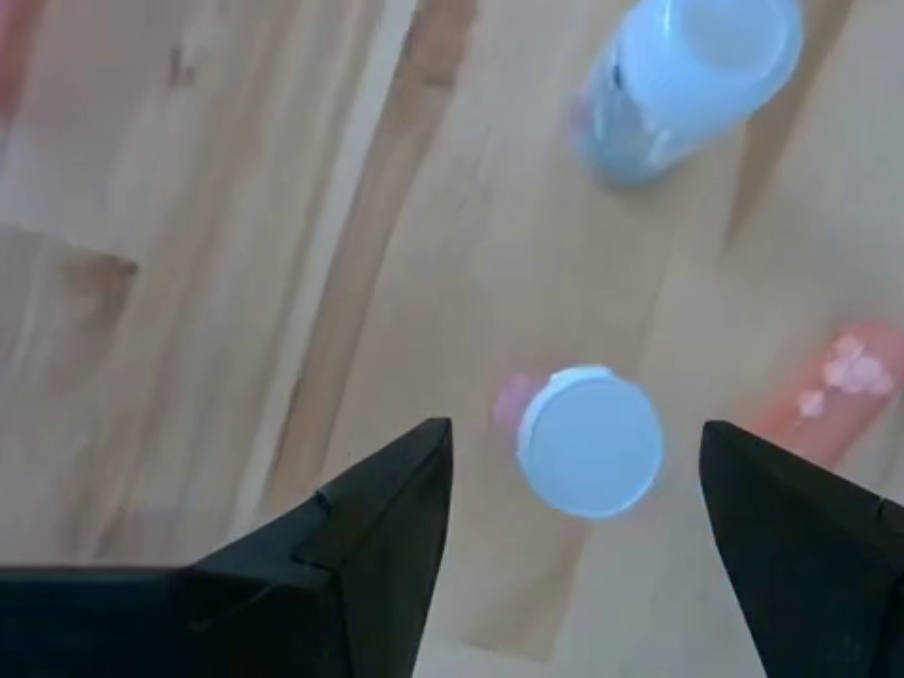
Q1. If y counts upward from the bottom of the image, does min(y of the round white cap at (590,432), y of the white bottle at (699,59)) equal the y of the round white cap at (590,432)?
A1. yes

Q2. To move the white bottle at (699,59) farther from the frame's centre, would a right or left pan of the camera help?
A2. left

